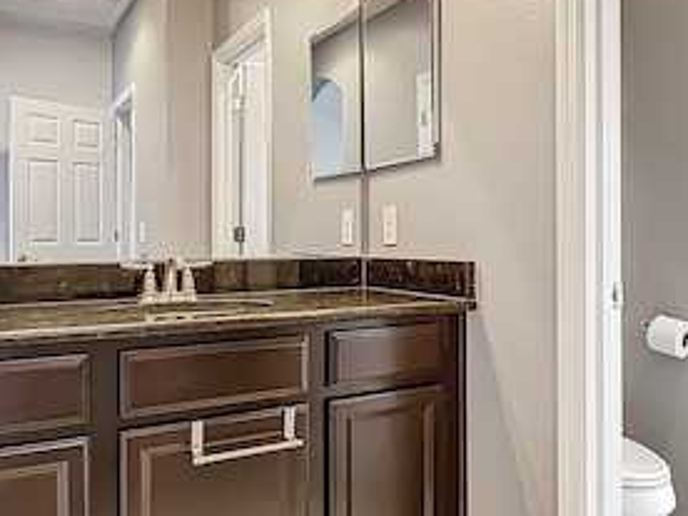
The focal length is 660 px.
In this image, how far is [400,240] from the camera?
7.00ft

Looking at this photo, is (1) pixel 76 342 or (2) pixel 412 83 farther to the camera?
(2) pixel 412 83

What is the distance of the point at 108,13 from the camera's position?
1.99 metres

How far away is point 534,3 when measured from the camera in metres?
1.56

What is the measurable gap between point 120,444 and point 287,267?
3.10 feet

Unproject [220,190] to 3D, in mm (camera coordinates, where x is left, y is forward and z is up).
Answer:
(396, 2167, 224)

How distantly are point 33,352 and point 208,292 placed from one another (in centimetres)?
82

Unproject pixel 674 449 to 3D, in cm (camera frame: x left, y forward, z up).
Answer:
(-118, 230, -68)

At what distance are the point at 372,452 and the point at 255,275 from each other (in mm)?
746

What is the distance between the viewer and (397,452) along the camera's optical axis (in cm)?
176

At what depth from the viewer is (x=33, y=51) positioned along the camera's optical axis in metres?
1.90

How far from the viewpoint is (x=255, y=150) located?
2.23 m

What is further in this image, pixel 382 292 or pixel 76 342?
pixel 382 292

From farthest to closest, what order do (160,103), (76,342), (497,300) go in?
(160,103)
(497,300)
(76,342)

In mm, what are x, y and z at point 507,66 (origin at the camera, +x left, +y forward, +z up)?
(-423, 1659, 496)

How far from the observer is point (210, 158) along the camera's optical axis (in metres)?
2.15

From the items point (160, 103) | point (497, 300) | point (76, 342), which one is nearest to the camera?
point (76, 342)

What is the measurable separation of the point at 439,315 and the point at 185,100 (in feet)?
3.48

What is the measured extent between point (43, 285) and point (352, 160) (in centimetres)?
104

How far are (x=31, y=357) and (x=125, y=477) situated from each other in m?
0.32

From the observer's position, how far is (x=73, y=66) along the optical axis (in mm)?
1942

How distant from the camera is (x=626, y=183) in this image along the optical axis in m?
2.48
